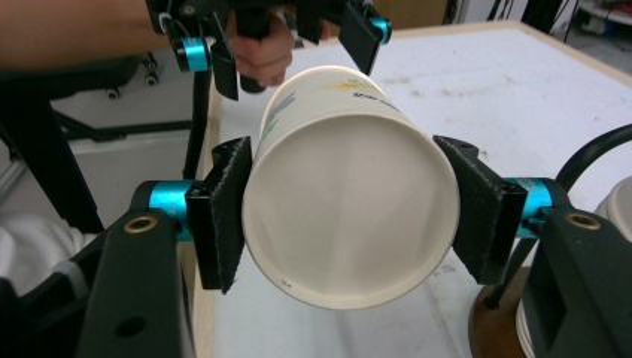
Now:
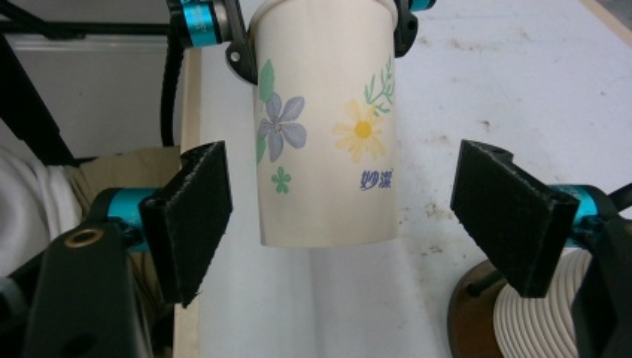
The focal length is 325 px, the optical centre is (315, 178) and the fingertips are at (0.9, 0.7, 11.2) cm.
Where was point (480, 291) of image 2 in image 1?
[497, 302]
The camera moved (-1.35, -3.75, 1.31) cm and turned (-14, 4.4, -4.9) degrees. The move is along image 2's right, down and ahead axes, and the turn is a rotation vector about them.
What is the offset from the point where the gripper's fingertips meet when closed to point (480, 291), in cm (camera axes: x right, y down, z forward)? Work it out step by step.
Same point in image 1: (497, 302)
Lens distortion: small
With the camera's turn undone = (497, 302) rotated by (14, -4.4, 4.9) degrees = (449, 227)
Disparity in y = 227 - 291 = -64 px
Pixels from centre = 227 - 178 = 49 px
Depth = (focal length * move down - pixels from centre * move ahead) / disparity = (325 * (-3.75) - 49 * 1.31) / (-64) = (-1218.75 - 64.19) / (-64) = -1282.94 / (-64) = 20.0 cm
Right of the camera: about 10.3 cm
Down from the camera: about 7.0 cm
From the fingertips = (right, down, depth) - fingertips = (10.3, 7.0, 20.0) - (0.9, 0.7, 11.2) = (9.4, 6.3, 8.8) cm
Between the fingers? no
